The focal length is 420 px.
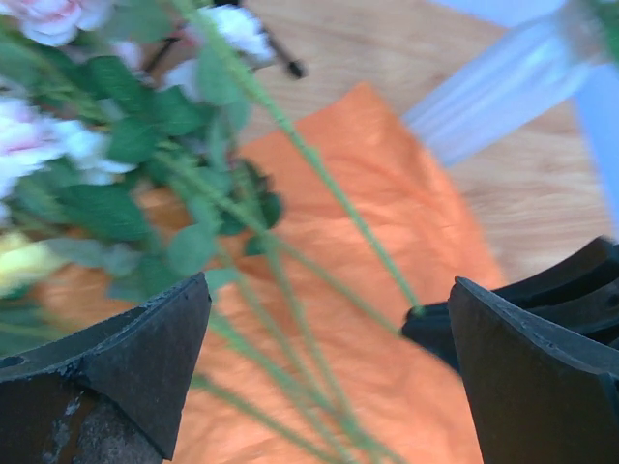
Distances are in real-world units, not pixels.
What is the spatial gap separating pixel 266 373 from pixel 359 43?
0.416 m

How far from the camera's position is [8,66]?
269 mm

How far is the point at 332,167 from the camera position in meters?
0.445

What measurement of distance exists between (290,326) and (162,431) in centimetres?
26.4

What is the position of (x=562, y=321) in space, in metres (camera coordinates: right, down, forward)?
(0.124, 0.044, 0.196)

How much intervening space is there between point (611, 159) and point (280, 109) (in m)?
0.695

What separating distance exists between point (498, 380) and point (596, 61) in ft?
1.094

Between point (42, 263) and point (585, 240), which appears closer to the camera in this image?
point (42, 263)

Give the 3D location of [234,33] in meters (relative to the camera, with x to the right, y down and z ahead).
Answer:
(-0.060, -0.161, 0.343)

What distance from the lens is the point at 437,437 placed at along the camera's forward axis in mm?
412

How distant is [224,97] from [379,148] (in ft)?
0.645

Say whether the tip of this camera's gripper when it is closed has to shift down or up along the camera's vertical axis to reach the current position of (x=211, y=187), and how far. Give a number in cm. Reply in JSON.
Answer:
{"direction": "up", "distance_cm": 5.5}

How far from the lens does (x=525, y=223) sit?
592 millimetres

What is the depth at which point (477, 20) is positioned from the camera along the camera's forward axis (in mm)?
696

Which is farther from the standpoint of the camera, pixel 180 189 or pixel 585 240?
pixel 585 240

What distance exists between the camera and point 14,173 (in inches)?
9.31

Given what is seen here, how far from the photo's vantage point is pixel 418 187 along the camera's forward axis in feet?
1.493

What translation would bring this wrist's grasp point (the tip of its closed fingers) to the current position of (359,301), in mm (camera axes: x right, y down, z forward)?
(42, 48, 257)

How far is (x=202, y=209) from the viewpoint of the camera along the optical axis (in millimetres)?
340

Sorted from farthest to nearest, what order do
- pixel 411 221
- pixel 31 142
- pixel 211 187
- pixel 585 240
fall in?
pixel 585 240
pixel 411 221
pixel 211 187
pixel 31 142

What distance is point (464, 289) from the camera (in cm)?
13.0

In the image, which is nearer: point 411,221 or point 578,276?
point 578,276

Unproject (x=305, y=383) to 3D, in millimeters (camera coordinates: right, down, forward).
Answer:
(-3, 132, 363)

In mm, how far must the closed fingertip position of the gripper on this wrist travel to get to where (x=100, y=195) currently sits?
191

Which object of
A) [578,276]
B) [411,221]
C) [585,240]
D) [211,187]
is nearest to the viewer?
[578,276]

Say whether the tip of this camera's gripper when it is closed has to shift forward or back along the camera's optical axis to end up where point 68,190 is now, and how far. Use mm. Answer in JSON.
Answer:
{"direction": "forward", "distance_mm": 116}

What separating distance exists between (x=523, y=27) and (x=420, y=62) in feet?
0.812
